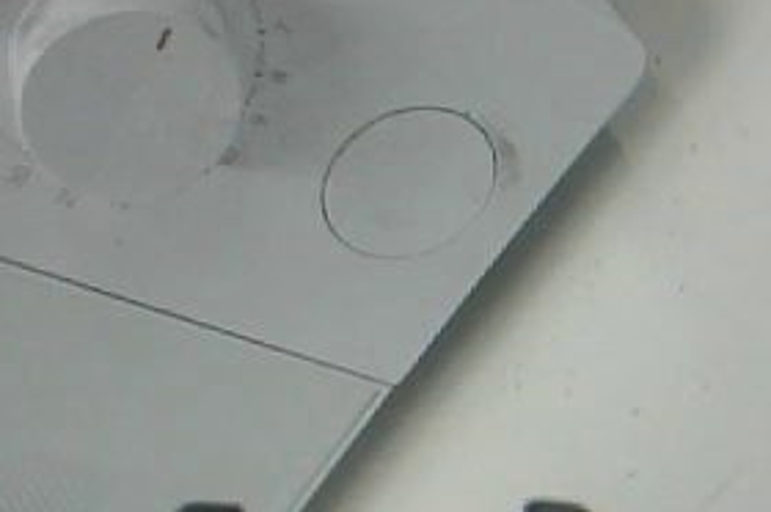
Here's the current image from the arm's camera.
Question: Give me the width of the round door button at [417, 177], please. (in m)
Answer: About 0.035 meters across.

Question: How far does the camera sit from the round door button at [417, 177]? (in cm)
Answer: About 26.5 centimeters.

